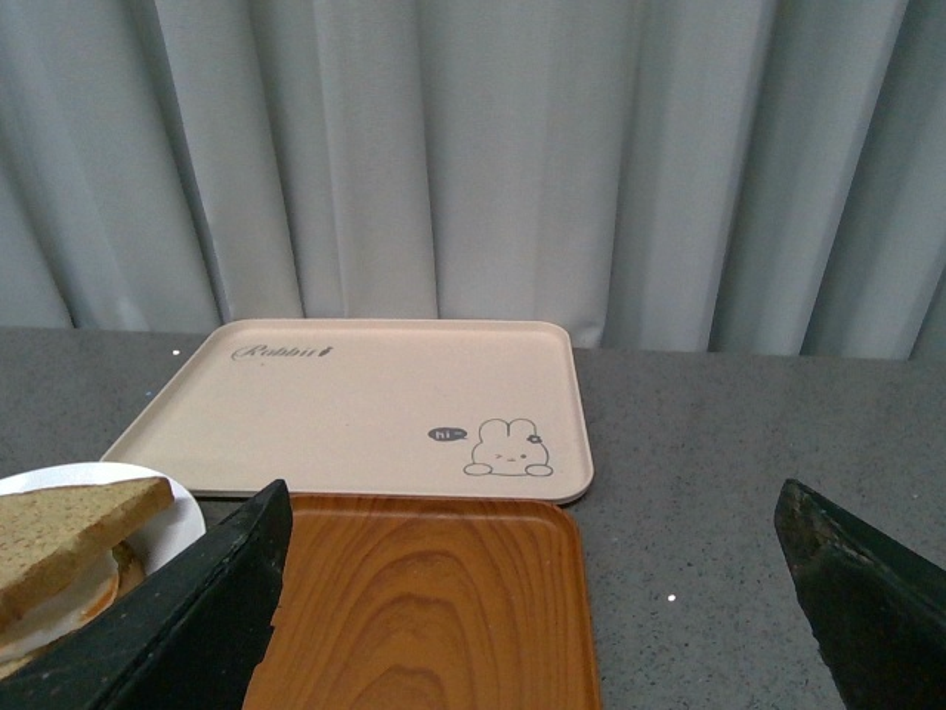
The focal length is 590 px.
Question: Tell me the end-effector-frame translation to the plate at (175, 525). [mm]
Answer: Left: 200 mm, down: 209 mm, forward: 195 mm.

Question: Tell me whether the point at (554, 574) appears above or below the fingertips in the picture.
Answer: Below.

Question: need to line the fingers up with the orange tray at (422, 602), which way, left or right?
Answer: Left.

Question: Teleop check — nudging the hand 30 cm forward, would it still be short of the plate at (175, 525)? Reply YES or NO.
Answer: NO.

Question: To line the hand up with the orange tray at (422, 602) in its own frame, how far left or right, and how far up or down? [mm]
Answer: Left: 40 mm, down: 233 mm.

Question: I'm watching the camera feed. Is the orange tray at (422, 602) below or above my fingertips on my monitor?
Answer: Below.

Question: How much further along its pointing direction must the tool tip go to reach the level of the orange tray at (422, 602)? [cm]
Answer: Roughly 15.8 cm.

